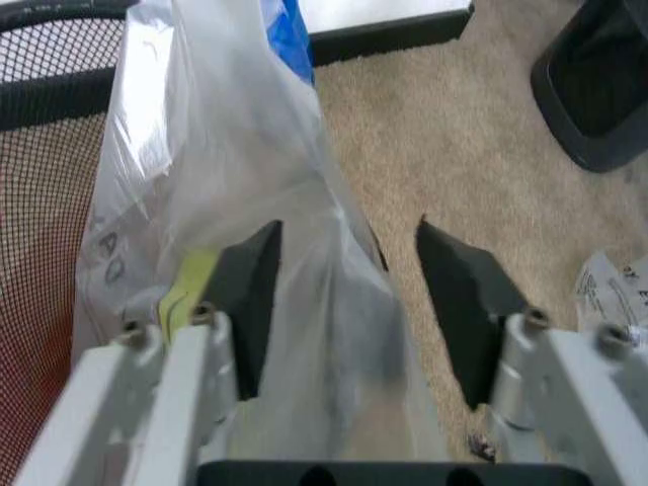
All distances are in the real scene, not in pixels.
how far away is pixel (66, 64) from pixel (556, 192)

about 75.2 centimeters

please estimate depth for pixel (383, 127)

about 54.3 centimeters

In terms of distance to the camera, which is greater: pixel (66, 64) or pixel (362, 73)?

pixel (362, 73)

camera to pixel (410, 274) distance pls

about 47.0 centimeters

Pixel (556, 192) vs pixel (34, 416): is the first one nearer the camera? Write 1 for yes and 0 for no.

0

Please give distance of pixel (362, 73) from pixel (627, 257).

about 52.5 centimeters

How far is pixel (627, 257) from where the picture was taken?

about 57.8 centimeters

